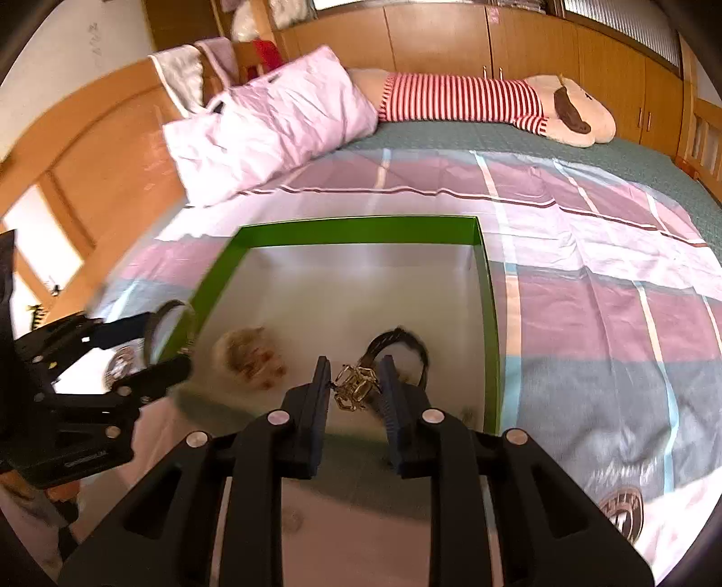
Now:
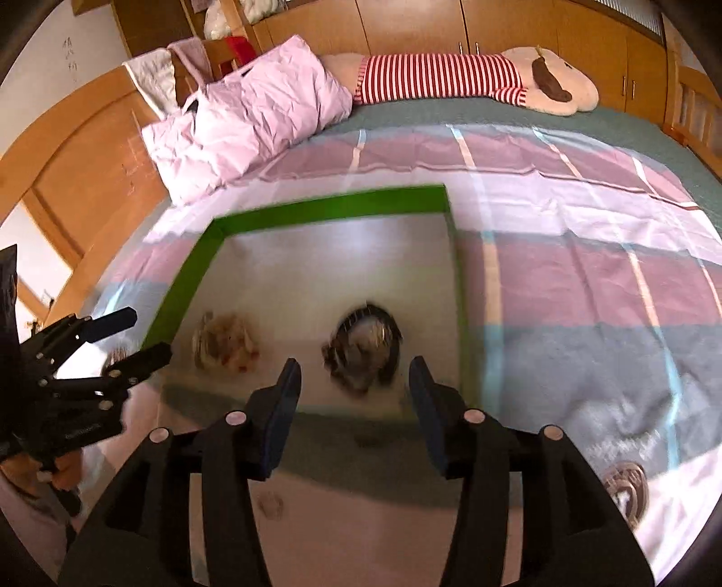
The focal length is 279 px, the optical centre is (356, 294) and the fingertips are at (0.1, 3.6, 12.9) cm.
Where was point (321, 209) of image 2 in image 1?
[350, 229]
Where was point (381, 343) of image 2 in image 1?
[408, 368]
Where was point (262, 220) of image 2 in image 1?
[290, 233]
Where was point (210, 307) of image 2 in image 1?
[233, 317]
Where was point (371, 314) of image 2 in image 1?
[399, 339]
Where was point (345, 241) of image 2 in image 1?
[373, 262]
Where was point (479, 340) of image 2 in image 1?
[499, 369]
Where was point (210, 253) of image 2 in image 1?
[234, 261]
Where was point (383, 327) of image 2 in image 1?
[412, 352]
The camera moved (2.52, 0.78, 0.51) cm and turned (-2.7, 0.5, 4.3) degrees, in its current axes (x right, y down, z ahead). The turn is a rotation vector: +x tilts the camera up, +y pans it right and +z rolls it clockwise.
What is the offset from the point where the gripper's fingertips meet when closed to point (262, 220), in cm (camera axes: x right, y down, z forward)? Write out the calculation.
Same point in image 1: (290, 233)
Lens distortion: too large to triangulate
Estimated depth ≈ 29.5 cm
Right of the camera ≈ -10.6 cm
Down from the camera ≈ -8.4 cm
Offset = (right, down, depth) - fingertips = (-10.6, -8.4, 29.5) - (0.1, 3.6, 12.9) = (-10.7, -12.0, 16.6) cm
Between the fingers? no
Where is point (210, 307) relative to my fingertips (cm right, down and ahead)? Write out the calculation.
Same point in image 1: (233, 317)
Lens distortion: too large to triangulate
Estimated depth ≈ 29.5 cm
Right of the camera ≈ -17.3 cm
Down from the camera ≈ 1.6 cm
Offset = (right, down, depth) - fingertips = (-17.3, 1.6, 29.5) - (0.1, 3.6, 12.9) = (-17.4, -2.0, 16.6) cm
Between the fingers? no
